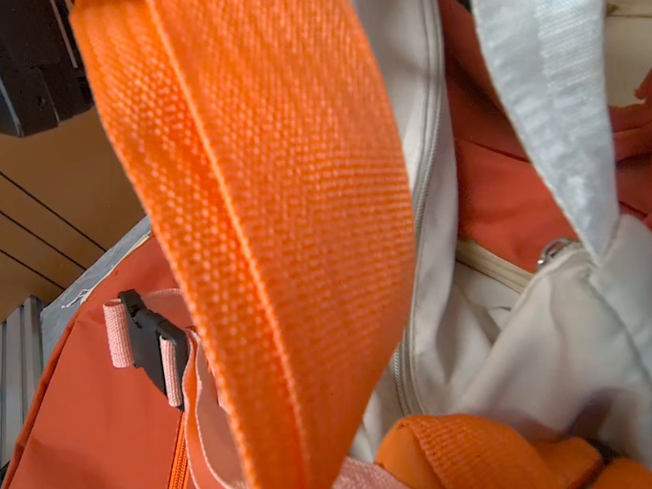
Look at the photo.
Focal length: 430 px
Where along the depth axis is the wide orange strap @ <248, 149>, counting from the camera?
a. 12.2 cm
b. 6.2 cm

b

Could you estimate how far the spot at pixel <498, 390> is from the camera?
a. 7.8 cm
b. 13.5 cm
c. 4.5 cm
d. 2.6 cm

b

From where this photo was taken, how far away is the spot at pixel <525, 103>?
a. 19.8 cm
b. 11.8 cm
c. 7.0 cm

b

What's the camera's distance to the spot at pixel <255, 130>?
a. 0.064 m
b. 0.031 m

a

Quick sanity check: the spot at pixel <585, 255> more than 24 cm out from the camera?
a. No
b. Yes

a

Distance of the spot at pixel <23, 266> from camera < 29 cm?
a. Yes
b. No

b

